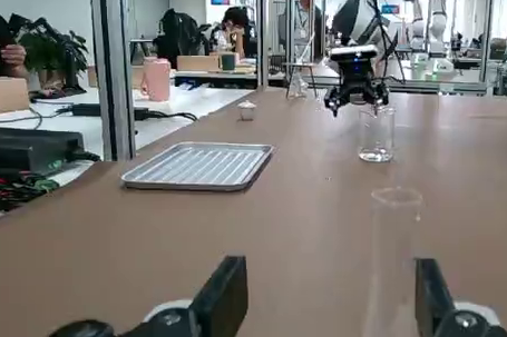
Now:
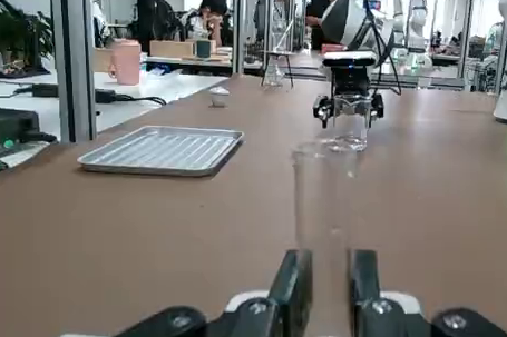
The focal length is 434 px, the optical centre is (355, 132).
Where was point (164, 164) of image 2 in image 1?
[200, 179]
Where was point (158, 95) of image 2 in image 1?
[188, 110]
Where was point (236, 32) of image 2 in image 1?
[260, 45]
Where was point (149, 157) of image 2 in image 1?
[186, 173]
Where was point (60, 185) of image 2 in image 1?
[107, 202]
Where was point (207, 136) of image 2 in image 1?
[238, 150]
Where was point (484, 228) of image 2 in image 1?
out of view
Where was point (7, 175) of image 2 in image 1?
[58, 193]
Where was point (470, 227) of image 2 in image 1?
[498, 236]
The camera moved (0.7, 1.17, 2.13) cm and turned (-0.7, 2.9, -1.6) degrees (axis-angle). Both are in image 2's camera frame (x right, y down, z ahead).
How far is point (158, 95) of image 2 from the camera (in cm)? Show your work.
In image 1: (188, 110)
Lens distortion: small
Without the rotation = (188, 110) rotated by (0.7, -2.9, 1.6) degrees = (163, 99)
Shift in x = 163 - 158 = 5 px, too small to triangulate
Depth by eye ≈ 131.8 cm
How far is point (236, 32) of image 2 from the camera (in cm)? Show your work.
In image 1: (260, 45)
Lens distortion: small
Without the rotation = (260, 45) rotated by (0.7, -2.9, 1.6) degrees = (239, 35)
Shift in x = 239 - 236 = 3 px, too small to triangulate
Depth by eye ≈ 191.1 cm
